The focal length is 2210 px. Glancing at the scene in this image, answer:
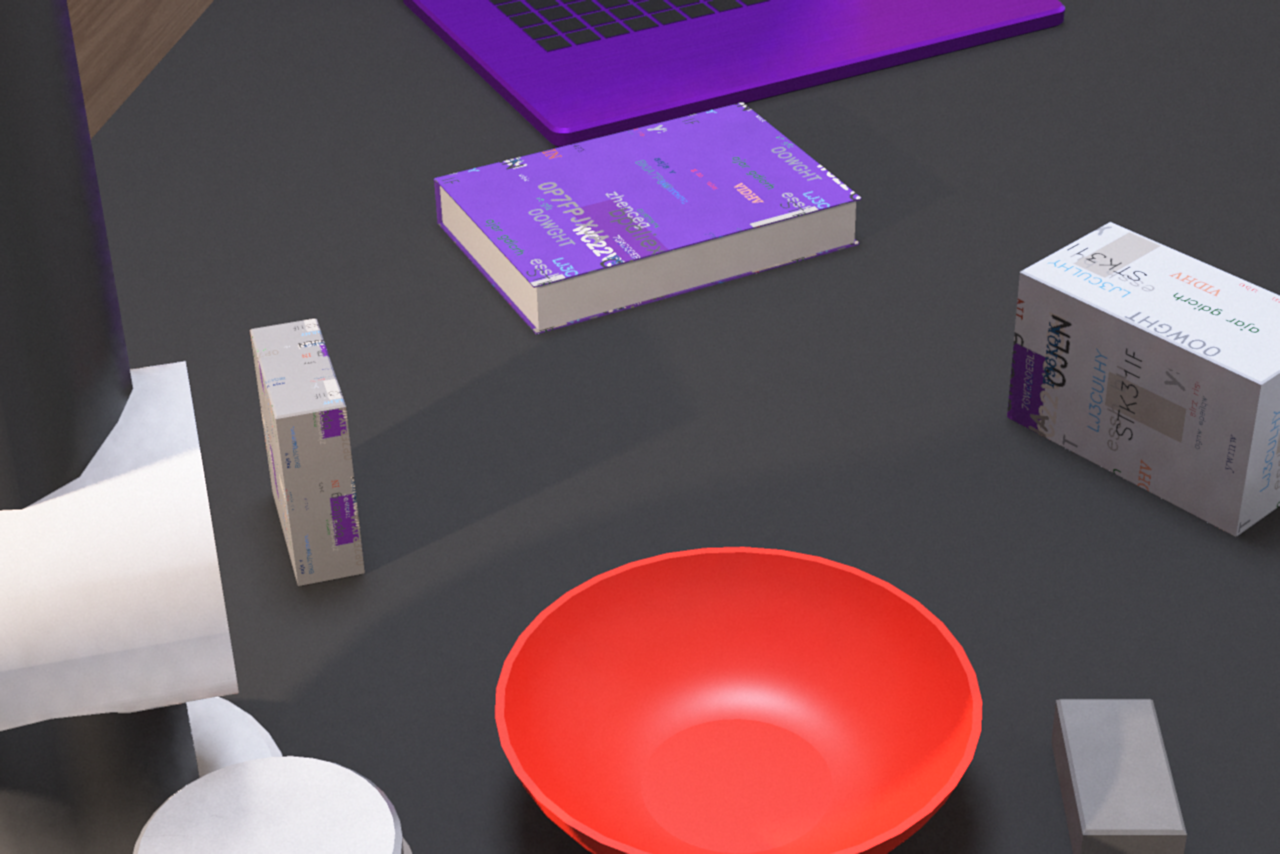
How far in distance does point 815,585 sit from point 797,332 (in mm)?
242

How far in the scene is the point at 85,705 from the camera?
663 mm

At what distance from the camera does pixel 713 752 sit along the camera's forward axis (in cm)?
80.6

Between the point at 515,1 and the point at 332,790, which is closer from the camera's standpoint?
the point at 332,790

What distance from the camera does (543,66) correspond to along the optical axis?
4.162 ft

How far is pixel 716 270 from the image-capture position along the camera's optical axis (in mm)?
1085

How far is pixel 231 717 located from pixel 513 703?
100mm

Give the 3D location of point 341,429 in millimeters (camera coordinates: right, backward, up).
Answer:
(-116, -861, -1)

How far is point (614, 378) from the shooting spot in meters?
1.020

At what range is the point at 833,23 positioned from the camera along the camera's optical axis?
1310mm

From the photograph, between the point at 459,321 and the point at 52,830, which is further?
the point at 459,321

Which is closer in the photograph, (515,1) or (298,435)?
(298,435)

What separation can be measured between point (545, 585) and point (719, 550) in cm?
9.1

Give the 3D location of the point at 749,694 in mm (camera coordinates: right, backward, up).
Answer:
(41, -829, -100)

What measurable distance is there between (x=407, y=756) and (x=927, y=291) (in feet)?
1.297

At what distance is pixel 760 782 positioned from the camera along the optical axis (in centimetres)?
79.3

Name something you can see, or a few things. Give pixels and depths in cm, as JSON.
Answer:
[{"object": "book", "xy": [644, 215], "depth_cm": 109.2}, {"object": "box", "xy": [1154, 372], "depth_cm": 90.9}]

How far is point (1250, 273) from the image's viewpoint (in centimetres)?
108.7
